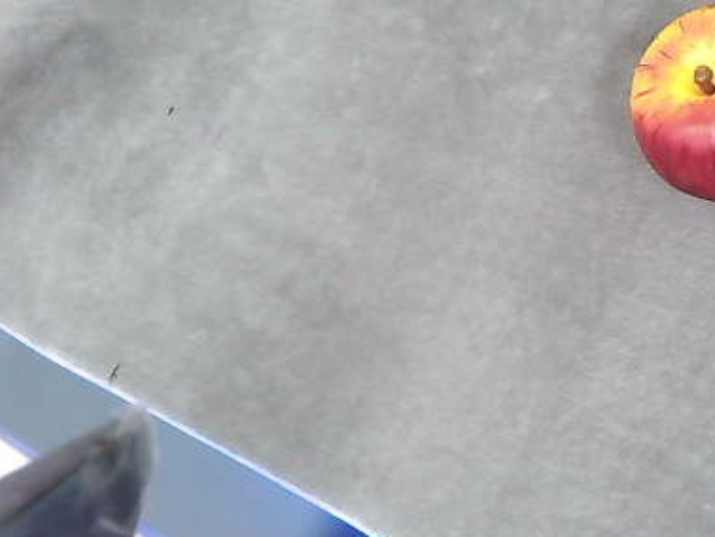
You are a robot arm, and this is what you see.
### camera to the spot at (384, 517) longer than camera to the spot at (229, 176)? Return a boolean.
False

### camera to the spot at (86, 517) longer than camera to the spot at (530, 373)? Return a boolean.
False

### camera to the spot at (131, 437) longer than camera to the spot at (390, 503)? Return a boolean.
False

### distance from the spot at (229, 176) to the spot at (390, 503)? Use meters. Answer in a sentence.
I'd say 0.21 m.

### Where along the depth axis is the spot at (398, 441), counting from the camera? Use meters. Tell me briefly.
Somewhere near 0.38 m.

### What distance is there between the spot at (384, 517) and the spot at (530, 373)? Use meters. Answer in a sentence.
They're about 0.09 m apart.

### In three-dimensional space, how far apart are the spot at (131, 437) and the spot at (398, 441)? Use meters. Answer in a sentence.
It's about 0.26 m.

